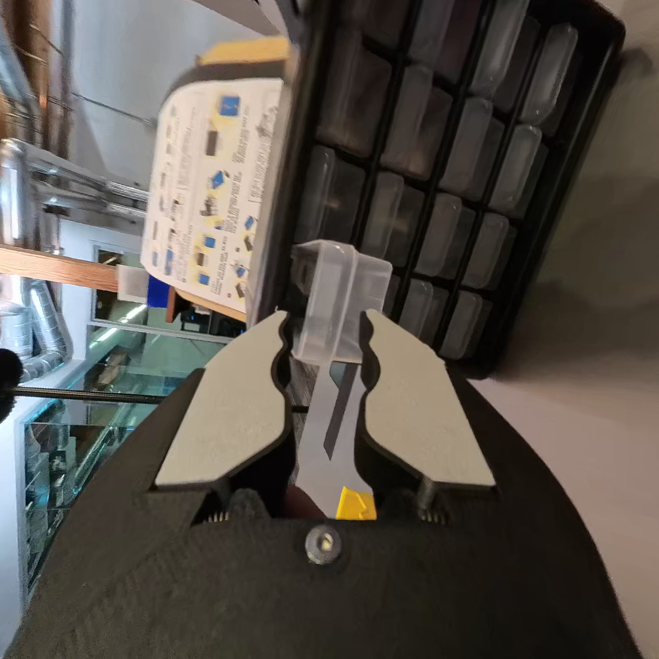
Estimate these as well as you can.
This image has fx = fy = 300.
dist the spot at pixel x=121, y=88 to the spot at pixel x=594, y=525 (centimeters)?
516.2
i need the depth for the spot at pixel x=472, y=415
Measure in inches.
3.0
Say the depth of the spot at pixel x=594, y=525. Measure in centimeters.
18.2
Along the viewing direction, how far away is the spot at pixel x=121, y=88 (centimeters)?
354.1
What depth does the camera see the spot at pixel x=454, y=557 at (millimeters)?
46
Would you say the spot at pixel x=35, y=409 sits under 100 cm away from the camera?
no
